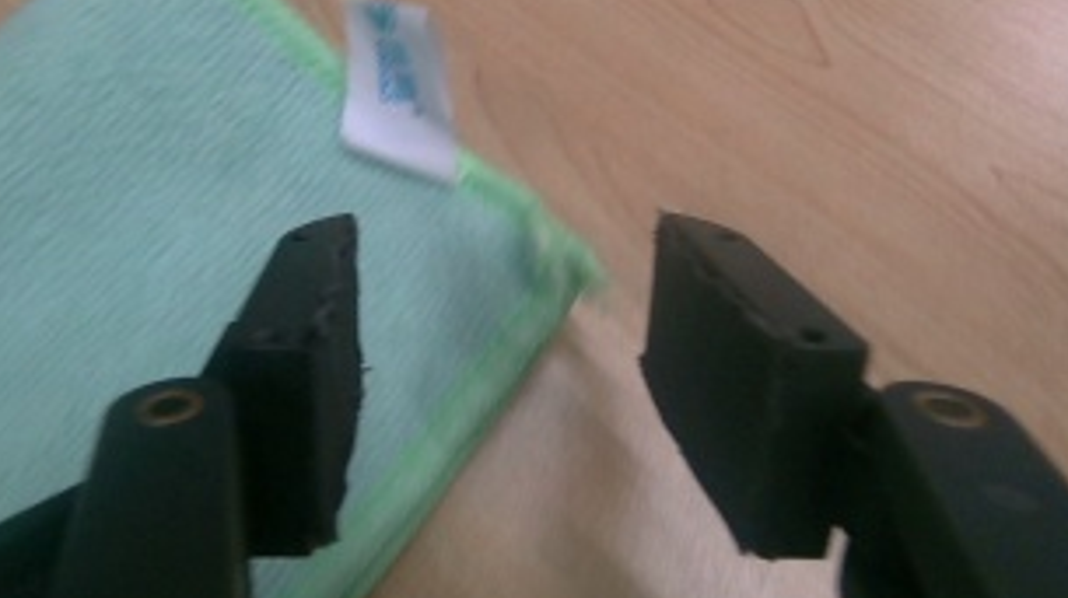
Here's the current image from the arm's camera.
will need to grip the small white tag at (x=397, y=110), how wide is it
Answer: About 2.1 cm, judging by the image.
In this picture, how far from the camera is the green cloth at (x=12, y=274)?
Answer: It's roughly 14.7 cm from the lens.
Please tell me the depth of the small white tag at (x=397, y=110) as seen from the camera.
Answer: Around 15.8 cm.
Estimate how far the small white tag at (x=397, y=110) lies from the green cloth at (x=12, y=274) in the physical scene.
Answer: roughly 8.2 cm
